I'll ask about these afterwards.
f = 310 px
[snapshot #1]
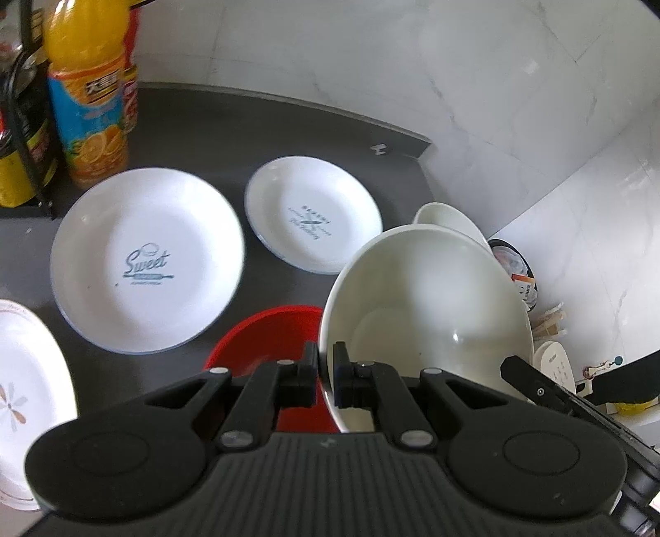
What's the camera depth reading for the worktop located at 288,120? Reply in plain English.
Depth: 44.9 cm.

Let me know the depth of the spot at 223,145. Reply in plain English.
The depth is 39.3 cm.

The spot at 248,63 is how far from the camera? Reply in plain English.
Looks like 35.4 cm.

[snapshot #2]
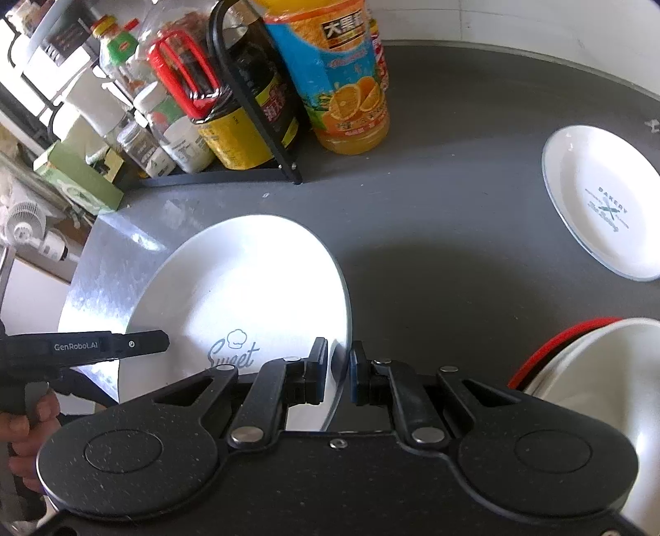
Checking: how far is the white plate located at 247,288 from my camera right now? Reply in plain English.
About 20.7 cm from the camera.

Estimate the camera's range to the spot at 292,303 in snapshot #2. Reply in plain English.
18.8 cm or so.

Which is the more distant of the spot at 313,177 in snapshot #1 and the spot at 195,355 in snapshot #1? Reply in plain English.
The spot at 313,177 in snapshot #1 is farther.

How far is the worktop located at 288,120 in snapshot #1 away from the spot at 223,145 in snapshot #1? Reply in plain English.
The distance is about 12.1 cm.

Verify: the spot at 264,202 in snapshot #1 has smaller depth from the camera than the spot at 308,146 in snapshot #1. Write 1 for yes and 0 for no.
1

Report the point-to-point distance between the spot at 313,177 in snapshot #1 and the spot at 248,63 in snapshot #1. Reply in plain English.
Best guess: 20.1 cm.

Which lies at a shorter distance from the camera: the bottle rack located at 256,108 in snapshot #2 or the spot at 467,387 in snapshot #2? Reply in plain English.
Looks like the spot at 467,387 in snapshot #2.

